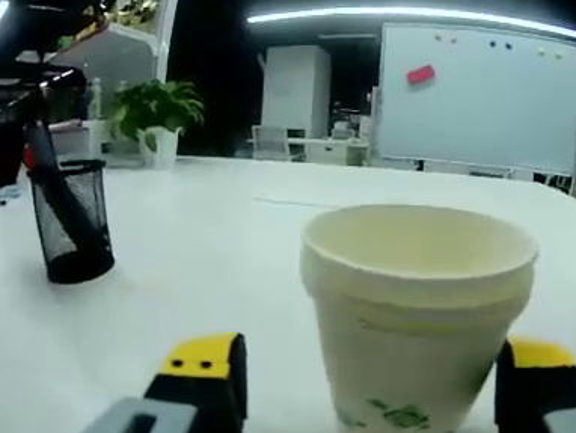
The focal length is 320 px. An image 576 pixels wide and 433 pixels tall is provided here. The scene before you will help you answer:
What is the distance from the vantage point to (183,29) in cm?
415.5

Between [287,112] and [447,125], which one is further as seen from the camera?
[287,112]

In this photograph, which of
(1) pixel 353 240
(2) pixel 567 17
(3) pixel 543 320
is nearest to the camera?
(1) pixel 353 240

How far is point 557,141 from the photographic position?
35.51 inches

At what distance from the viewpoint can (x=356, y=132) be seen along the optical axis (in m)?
5.61

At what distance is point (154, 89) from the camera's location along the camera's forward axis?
92.7cm

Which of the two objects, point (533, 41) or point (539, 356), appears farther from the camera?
point (533, 41)

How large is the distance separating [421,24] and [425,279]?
1385 mm

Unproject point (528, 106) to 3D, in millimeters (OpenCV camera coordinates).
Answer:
(928, -434, 931)

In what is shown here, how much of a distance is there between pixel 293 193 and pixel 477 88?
37.07 inches

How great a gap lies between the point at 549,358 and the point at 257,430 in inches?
4.81

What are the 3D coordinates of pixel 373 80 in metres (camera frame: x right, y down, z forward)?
(1.534, -2.585, 5.488)

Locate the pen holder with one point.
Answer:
(71, 221)

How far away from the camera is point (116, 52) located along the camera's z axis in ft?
3.94

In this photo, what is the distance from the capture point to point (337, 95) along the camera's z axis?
231.54 inches

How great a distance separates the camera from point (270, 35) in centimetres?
538.0

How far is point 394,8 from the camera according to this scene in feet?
10.58

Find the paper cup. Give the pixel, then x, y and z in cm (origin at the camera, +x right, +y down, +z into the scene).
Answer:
(413, 331), at (2.6, 2.6, 6.2)

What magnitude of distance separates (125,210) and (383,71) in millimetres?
1133
